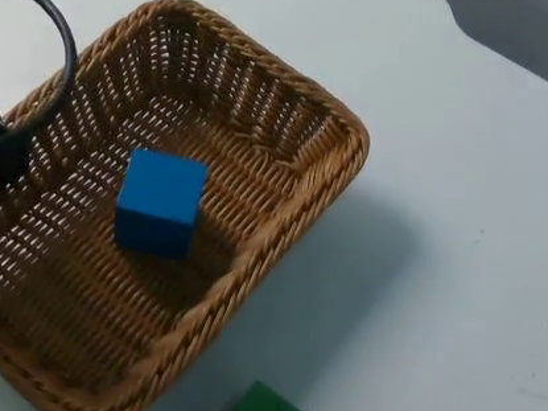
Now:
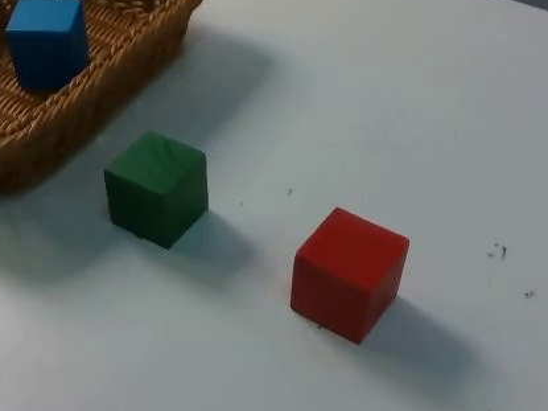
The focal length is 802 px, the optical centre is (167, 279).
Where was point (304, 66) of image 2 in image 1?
[450, 247]
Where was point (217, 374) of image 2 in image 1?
out of view
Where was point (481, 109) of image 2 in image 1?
out of view
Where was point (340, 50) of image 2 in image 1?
[495, 227]
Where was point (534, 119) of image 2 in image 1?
out of view
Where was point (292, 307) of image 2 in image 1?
out of view
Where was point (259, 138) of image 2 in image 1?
[386, 355]
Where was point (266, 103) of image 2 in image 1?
[398, 300]
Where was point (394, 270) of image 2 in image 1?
out of view
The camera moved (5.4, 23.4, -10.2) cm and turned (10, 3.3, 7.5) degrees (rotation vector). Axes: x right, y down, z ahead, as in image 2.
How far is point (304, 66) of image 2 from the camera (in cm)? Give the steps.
Match in image 1: (450, 247)
Lens distortion: small
Corrected for the turn = (450, 247) rotated by (-10, -3.3, -7.5) degrees = (403, 353)
Disparity in y = 353 − 66 = 287 px
Pixels from centre = 353 − 279 = 74 px
Depth = (focal length × move down − pixels from centre × move ahead) / disparity = (802 × 23.4 − 74 × (-10.2)) / 287 = (18766.8 − (-754.8)) / 287 = 19521.6 / 287 = 68.0 cm
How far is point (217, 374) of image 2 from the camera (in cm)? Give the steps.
Match in image 1: out of view, so can't triangulate
Depth ≈ 47.8 cm
